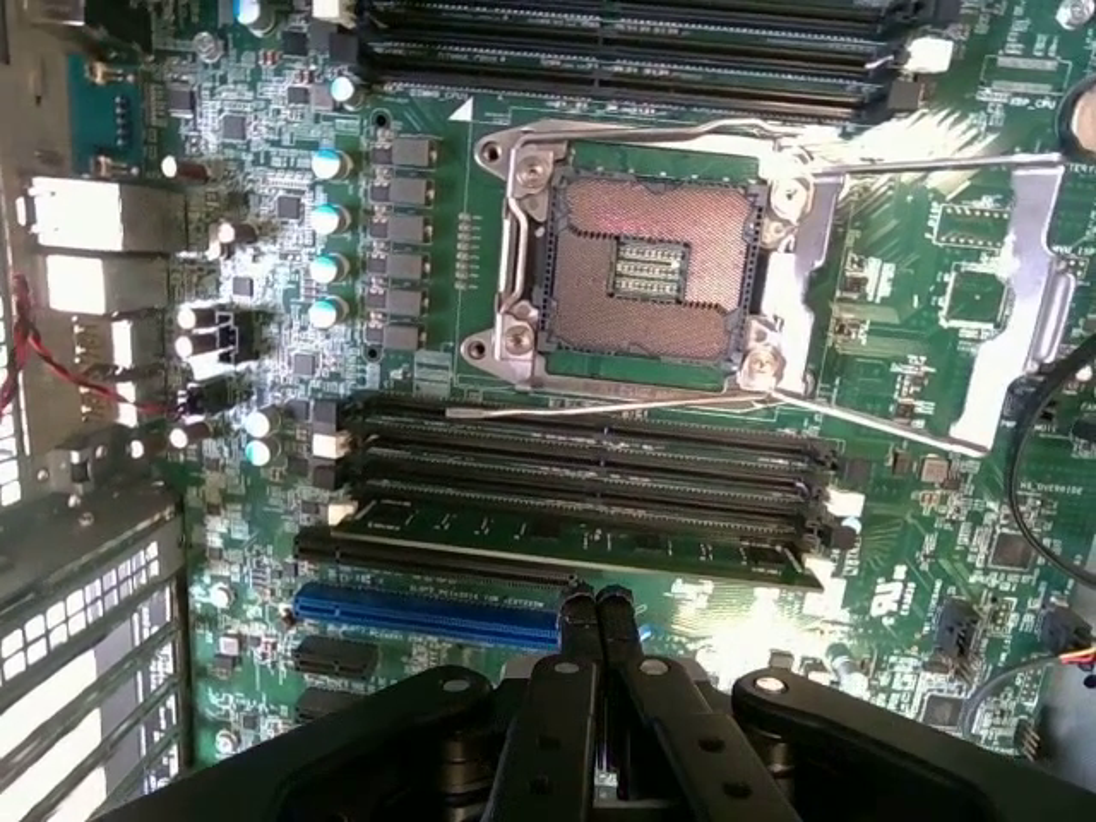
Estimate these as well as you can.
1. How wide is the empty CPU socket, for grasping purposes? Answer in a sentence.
The real width of the empty CPU socket is roughly 5.7 centimeters.
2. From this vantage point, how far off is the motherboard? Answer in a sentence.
The motherboard lies at roughly 18.5 centimeters from the camera.
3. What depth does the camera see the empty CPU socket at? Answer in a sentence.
The empty CPU socket appears at a camera distance of 19.0 centimeters.
